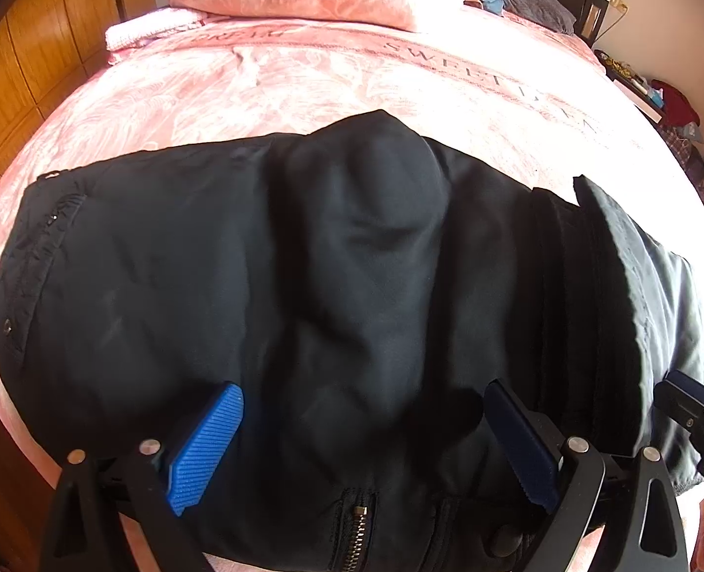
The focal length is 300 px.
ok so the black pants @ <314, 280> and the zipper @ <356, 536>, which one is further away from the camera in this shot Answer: The black pants.
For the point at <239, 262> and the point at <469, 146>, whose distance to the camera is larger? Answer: The point at <469, 146>.
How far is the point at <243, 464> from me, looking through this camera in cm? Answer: 9.7 centimetres.
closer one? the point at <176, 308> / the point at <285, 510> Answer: The point at <285, 510>.
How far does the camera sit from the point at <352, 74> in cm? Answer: 28.7 centimetres.
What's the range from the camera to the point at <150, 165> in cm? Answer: 15.3 centimetres.
